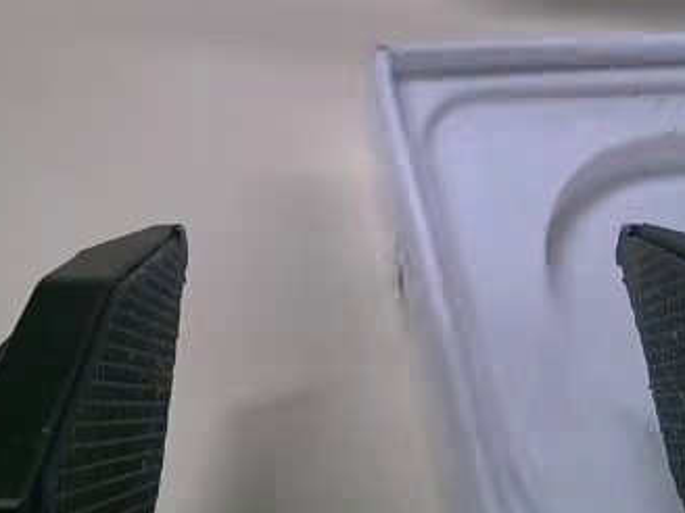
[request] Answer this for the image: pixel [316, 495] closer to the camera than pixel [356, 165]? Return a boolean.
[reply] True
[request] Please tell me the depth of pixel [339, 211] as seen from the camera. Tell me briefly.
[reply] The range from the camera to pixel [339, 211] is 0.147 meters.
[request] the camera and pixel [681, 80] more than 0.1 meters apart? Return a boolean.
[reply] True
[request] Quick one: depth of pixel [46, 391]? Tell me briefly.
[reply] The z-distance from the camera to pixel [46, 391] is 0.065 meters.
